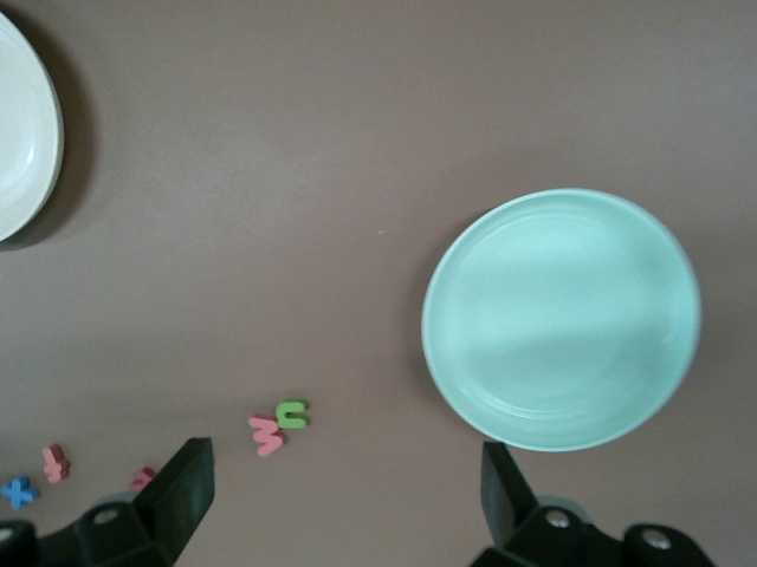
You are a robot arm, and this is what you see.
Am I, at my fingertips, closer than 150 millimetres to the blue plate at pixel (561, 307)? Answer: no
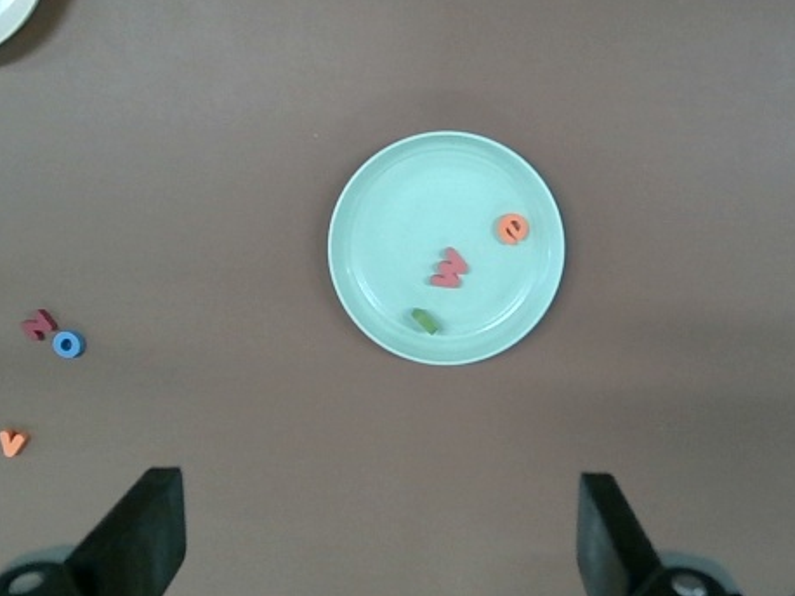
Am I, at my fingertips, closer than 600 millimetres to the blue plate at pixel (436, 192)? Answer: yes
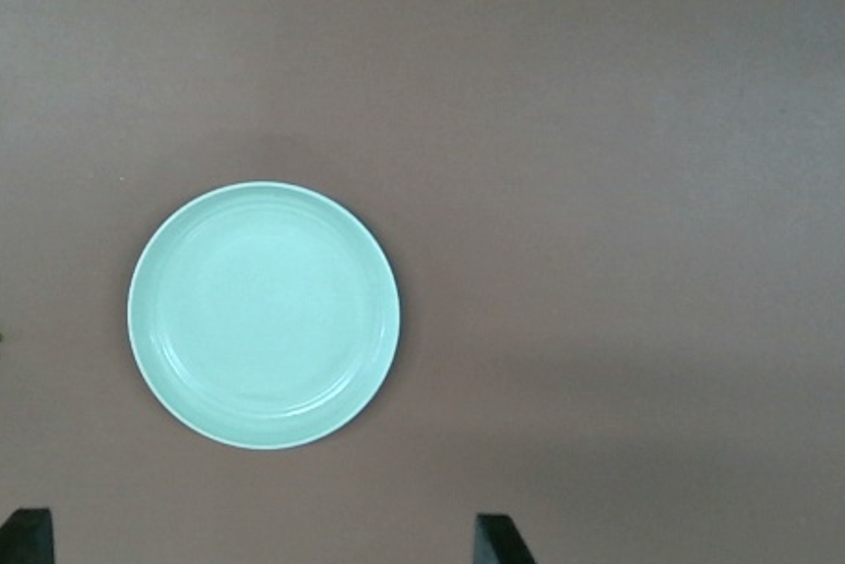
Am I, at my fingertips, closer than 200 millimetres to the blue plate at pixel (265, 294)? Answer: no
